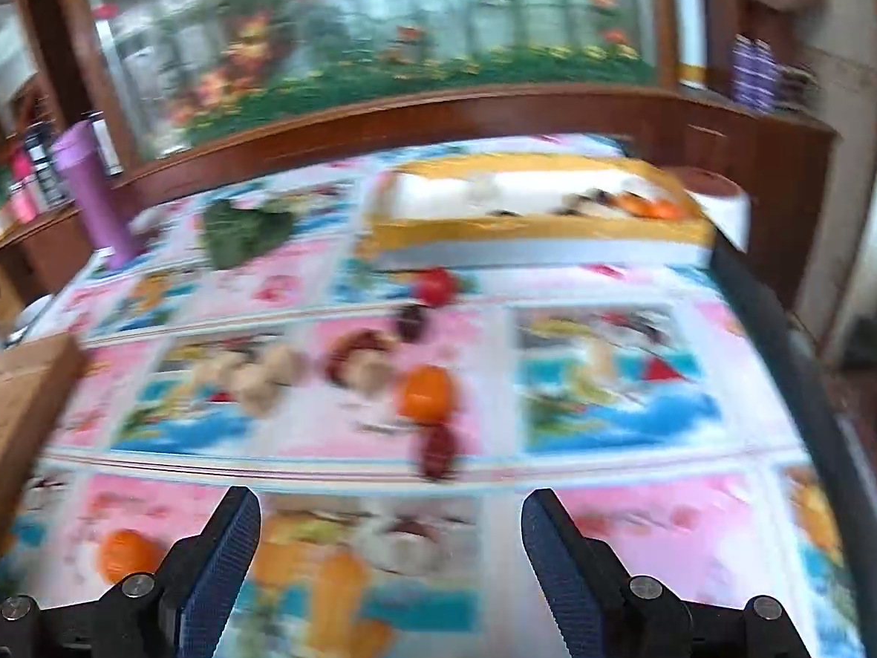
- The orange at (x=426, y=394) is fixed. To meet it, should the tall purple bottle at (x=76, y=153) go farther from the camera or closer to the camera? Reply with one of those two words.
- closer
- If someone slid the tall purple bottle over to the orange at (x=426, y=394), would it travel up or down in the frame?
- down
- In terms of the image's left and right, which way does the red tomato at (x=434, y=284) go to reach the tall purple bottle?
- left
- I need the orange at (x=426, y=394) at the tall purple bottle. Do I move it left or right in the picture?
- left
